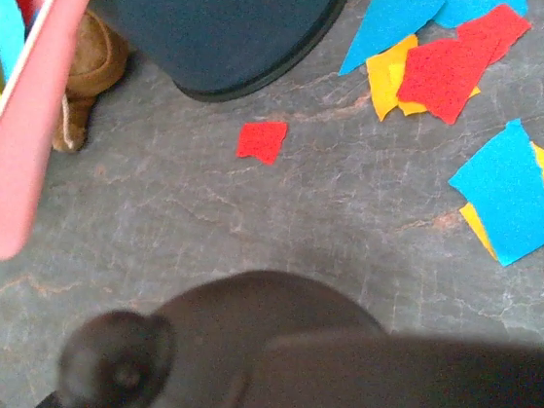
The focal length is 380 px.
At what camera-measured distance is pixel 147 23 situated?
0.943ft

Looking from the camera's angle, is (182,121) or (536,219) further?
(182,121)

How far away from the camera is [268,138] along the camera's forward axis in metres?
0.32

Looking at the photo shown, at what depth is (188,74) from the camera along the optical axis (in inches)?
13.64

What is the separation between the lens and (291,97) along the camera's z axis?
32.5 centimetres

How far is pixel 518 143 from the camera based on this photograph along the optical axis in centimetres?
21.8

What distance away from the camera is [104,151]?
455mm

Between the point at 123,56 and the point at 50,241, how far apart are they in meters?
0.24

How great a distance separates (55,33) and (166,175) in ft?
0.90

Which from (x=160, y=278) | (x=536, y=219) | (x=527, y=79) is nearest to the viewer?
(x=536, y=219)

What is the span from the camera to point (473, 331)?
0.663 feet

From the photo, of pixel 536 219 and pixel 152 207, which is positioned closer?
pixel 536 219

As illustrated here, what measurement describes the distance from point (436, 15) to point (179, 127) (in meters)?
0.25

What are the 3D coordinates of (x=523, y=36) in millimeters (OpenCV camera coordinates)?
(160, -107, 238)

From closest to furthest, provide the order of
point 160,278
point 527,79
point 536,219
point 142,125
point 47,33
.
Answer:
point 47,33 → point 536,219 → point 527,79 → point 160,278 → point 142,125

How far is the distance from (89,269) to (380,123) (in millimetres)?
322

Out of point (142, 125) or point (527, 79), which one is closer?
point (527, 79)

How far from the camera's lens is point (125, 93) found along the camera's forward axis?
0.47 metres

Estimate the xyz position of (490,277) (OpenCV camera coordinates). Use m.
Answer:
(0.120, 0.040, 0.206)

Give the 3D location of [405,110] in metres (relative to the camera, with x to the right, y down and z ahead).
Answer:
(0.092, -0.065, 0.262)

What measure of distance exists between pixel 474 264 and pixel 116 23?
31.2cm

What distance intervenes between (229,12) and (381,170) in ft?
0.53

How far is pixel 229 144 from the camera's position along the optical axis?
1.136ft
